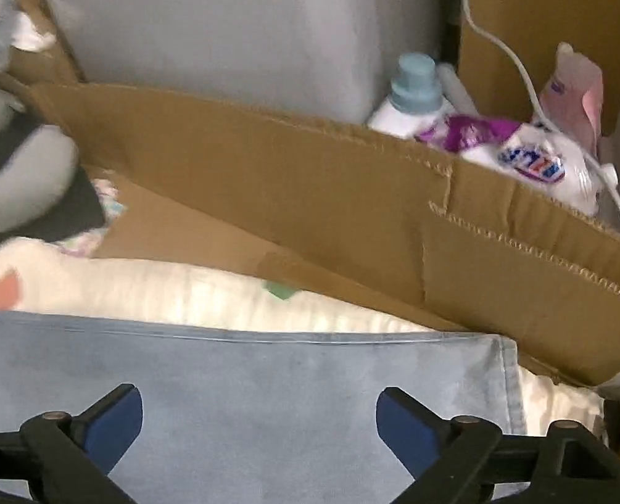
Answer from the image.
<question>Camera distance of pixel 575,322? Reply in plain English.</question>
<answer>Its depth is about 14.1 in.</answer>
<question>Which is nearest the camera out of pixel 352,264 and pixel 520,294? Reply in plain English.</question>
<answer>That's pixel 520,294.</answer>
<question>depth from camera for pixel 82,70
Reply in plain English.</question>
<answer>Approximately 23.5 in.</answer>
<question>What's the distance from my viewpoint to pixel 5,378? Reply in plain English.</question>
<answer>I'd estimate 19.5 in.</answer>
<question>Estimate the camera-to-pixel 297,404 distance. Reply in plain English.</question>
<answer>It's about 18.3 in away.</answer>
